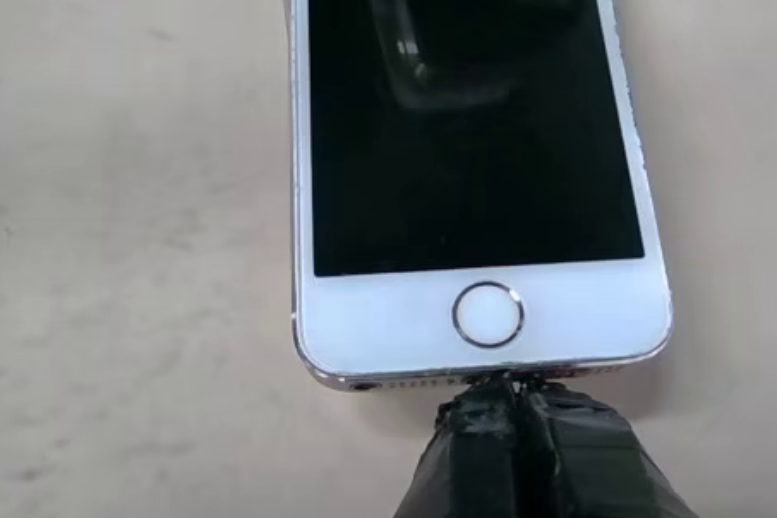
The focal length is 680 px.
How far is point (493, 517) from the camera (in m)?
0.064
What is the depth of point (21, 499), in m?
0.108
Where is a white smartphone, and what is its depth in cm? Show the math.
Pixel: (475, 222)
Edges: (294, 167), (642, 160)
Size in the image = √((642 - 294)² + (167 - 160)²) = 348 px
Real size ≈ 5.7 cm
Distance = focal length · real size / size in the image = 680 · 5.7 / 348 = 11.1 cm
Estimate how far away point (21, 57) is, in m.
0.120
